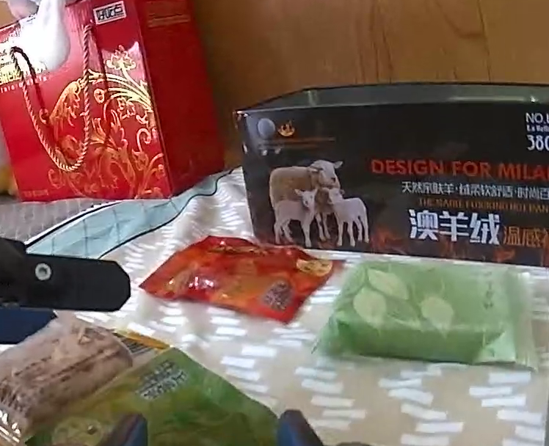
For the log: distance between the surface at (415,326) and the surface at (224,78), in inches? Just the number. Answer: 15.4
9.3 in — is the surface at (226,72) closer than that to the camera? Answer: No
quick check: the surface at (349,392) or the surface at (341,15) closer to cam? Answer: surface at (349,392)
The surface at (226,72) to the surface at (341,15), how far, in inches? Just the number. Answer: 5.1
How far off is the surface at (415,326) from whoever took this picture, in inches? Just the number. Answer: 7.5
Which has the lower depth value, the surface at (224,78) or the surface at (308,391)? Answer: surface at (308,391)
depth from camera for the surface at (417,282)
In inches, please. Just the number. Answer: 8.6
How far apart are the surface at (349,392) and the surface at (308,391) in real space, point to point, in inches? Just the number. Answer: 0.6
